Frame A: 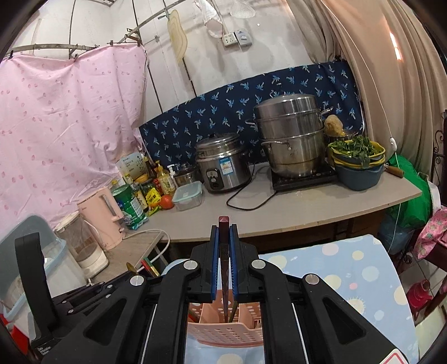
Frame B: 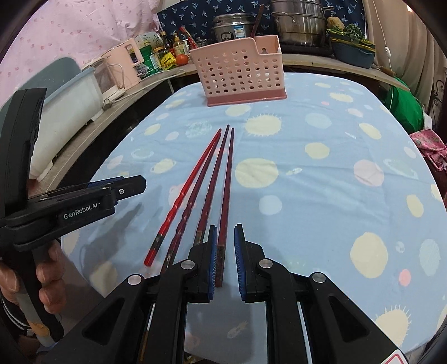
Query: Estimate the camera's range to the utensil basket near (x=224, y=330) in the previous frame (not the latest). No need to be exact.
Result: Somewhere near 197 millimeters.
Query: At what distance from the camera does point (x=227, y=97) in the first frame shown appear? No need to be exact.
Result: It's 892 millimeters away.
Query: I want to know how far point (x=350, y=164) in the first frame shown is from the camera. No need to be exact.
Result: Roughly 472 millimeters from the viewpoint.
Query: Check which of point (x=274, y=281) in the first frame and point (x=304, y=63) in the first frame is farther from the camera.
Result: Point (x=304, y=63) in the first frame is further away.
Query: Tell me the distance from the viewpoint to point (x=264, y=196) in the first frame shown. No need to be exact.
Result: Depth: 708 millimeters.
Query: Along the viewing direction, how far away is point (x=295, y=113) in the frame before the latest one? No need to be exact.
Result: That's 534 millimeters.
